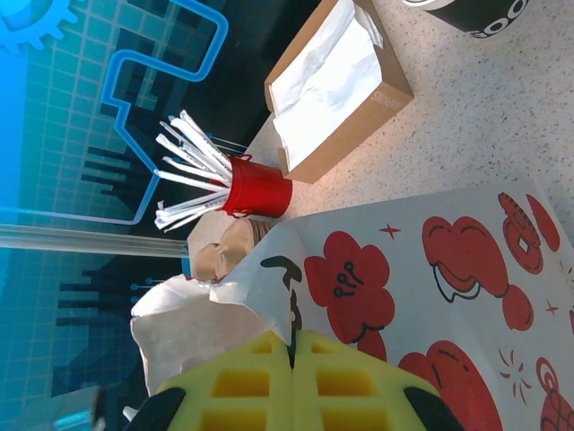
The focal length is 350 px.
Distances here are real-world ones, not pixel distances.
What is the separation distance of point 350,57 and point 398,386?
0.477m

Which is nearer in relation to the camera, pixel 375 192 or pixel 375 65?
pixel 375 65

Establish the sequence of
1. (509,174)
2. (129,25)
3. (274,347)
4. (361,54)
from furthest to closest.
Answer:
(129,25), (361,54), (509,174), (274,347)

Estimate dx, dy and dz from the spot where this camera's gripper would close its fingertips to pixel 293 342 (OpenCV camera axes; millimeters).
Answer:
(0, -6, -11)

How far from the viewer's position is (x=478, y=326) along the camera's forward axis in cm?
15.6

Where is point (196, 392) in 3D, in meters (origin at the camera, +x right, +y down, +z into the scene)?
(-0.016, 0.031, 0.061)

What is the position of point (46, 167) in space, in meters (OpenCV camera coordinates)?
(-0.500, -0.107, 0.718)

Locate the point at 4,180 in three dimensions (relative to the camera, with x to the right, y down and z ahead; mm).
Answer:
(-587, -81, 719)

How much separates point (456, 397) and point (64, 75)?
69.1 cm

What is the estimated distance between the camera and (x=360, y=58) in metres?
0.452

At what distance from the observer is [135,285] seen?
37.12 inches

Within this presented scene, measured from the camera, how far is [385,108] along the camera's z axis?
0.432 m

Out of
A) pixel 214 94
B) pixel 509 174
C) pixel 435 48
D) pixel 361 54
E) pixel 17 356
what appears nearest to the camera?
pixel 509 174

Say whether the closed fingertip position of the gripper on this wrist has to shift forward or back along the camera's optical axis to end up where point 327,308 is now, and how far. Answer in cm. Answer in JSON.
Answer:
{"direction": "forward", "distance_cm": 2.7}

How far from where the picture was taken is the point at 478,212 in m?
0.193

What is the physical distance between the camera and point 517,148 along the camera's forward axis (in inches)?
12.67

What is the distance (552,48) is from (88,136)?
72.7 cm

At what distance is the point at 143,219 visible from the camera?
0.933 m

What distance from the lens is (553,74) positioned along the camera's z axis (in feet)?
1.000

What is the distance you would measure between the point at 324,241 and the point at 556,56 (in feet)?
1.047

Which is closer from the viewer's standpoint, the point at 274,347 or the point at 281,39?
the point at 274,347

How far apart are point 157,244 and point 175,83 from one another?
529 millimetres

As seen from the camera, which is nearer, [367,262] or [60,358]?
[367,262]

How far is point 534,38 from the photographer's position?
322 millimetres

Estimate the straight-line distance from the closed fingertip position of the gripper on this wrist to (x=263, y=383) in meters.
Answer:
0.024

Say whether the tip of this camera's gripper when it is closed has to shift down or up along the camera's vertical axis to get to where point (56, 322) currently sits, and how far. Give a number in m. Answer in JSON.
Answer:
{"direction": "down", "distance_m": 0.202}

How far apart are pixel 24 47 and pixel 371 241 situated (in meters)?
0.640
